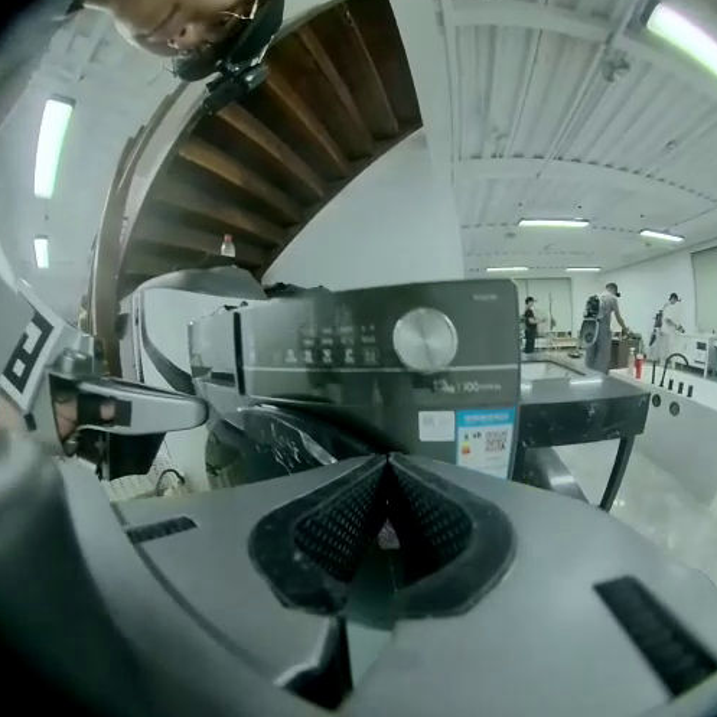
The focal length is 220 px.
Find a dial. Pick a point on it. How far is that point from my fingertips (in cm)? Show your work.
Where the fingertips would meet: at (375, 450), depth: about 10.7 cm
Dial: at (426, 336), depth: about 21.8 cm
Ahead = object depth - fingertip depth = 21.8 - 10.7 = 11.1 cm
Right of the fingertips: about 4.4 cm
Down from the fingertips: about -6.5 cm
Distance = sqrt(ahead^2 + right^2 + down^2) = sqrt(11.1^2 + 4.4^2 + (-6.5)^2) = 13.6 cm
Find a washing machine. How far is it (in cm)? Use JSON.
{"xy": [359, 359], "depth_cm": 25.0}
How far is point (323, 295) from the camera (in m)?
0.26
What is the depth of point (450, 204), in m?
1.92
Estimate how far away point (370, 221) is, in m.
1.64
